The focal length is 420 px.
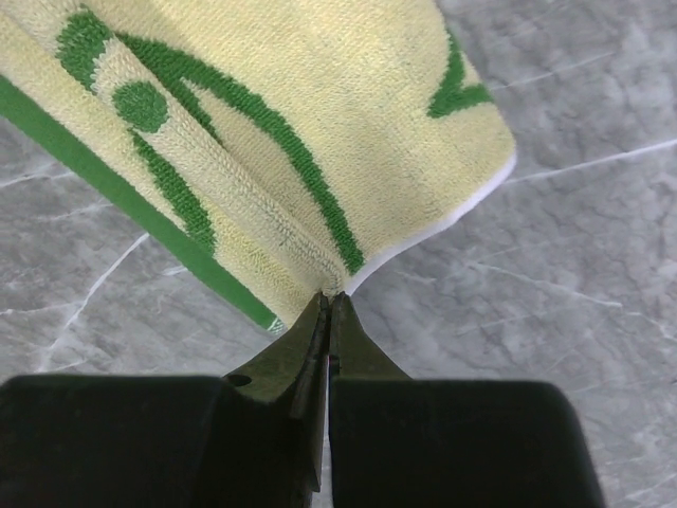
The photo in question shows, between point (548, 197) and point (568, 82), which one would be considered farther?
point (548, 197)

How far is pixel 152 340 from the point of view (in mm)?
193

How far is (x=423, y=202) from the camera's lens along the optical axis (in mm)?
148

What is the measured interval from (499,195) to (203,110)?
123 millimetres

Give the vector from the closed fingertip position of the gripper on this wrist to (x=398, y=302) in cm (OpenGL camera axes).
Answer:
(3.0, -0.5, -4.9)

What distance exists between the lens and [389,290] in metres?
0.195

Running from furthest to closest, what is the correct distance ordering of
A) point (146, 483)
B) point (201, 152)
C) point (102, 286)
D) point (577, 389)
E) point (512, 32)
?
point (577, 389) → point (102, 286) → point (512, 32) → point (201, 152) → point (146, 483)

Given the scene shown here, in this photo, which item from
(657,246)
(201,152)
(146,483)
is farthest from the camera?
(657,246)

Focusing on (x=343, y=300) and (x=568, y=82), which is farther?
(x=568, y=82)

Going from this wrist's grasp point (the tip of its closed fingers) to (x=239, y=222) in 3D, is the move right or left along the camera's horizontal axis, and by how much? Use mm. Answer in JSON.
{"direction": "left", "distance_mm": 28}

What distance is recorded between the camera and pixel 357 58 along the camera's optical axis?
0.419 feet

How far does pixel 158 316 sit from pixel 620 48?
21.9 cm

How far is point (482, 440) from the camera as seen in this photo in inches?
1.22

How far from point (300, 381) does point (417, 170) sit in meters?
0.090

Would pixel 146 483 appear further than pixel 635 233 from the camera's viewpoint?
No

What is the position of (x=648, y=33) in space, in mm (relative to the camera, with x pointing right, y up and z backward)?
(113, 82, -154)

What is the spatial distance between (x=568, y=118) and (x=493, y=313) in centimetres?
9.7

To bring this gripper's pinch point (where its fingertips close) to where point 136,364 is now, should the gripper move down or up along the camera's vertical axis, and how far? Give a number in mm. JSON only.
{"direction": "down", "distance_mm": 36}

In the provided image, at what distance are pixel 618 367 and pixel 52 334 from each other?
11.70 inches

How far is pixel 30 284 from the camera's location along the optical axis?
0.567ft

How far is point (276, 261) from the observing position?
5.45 inches

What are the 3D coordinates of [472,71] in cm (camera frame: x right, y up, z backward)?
(4.1, 5.9, -13.6)

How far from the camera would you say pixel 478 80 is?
5.38 inches

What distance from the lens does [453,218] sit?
151 mm

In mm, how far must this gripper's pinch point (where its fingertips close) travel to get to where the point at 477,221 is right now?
78

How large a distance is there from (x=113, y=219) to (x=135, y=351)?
0.222ft

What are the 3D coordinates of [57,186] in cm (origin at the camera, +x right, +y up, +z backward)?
(-10.9, 2.5, -15.6)
